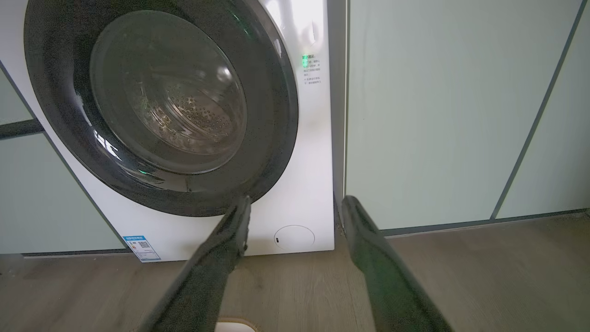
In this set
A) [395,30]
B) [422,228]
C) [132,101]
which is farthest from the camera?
[422,228]

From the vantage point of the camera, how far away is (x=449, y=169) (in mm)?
532

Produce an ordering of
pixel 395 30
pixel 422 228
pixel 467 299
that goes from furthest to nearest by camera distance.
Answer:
pixel 422 228
pixel 467 299
pixel 395 30

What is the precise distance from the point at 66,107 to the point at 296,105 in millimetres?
442

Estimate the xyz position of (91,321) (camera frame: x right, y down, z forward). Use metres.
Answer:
(-0.540, 0.416, 0.574)

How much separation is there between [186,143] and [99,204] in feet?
1.038

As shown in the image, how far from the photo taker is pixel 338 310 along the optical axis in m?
0.531

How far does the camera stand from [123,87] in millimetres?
431

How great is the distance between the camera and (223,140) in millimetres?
479

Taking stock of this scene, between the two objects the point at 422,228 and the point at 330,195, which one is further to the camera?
the point at 422,228

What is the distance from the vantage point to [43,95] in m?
0.396

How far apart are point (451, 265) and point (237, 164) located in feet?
2.023

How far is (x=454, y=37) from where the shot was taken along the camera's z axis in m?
0.396

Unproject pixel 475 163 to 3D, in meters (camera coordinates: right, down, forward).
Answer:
(0.427, -0.005, 0.523)

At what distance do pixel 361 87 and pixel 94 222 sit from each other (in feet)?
2.554

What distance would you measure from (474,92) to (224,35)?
484 millimetres

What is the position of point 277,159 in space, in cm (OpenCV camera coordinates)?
(-3.3, -1.0, 45.1)

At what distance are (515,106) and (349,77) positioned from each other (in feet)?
1.193

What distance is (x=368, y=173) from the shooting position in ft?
1.757

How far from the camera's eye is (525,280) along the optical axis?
1.732 feet

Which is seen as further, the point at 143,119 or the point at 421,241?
the point at 421,241

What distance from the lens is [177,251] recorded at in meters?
0.658

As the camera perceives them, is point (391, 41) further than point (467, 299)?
No
